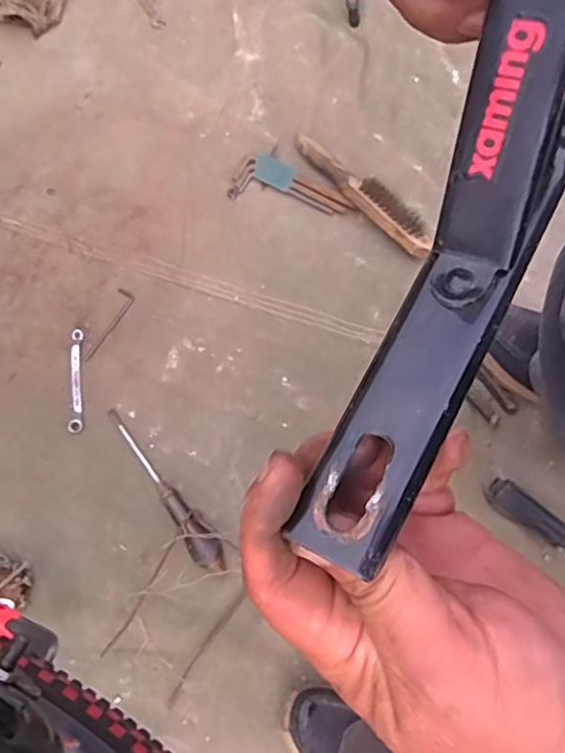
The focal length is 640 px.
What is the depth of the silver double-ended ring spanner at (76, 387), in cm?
82.5
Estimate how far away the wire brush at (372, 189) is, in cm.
89.8
